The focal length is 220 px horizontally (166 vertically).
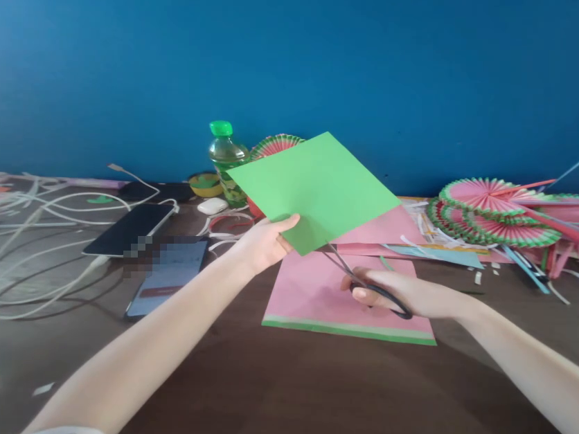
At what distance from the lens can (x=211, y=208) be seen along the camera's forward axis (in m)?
0.45

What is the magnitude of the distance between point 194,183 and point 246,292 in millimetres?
305

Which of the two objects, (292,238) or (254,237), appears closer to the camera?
(254,237)

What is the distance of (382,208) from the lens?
0.28 m

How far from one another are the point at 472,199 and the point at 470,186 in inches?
2.31

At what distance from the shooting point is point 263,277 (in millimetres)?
312

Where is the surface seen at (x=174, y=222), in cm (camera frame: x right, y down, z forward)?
(-21.5, 1.3, 44.8)

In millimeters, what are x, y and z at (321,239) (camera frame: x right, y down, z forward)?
(43, 40, 287)

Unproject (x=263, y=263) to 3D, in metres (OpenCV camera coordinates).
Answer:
(-0.029, 0.071, 0.260)

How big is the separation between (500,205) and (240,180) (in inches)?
16.53

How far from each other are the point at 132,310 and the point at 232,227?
0.661 feet

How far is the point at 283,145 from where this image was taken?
0.40 meters

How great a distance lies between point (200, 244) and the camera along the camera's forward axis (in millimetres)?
390

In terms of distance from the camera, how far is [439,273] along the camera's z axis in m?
0.33

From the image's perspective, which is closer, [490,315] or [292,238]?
[490,315]

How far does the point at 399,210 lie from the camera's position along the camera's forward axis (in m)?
0.44

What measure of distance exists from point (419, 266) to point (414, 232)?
0.293 feet

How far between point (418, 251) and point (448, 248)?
0.198 ft

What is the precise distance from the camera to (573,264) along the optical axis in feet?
1.08

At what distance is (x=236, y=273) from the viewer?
24.5 centimetres
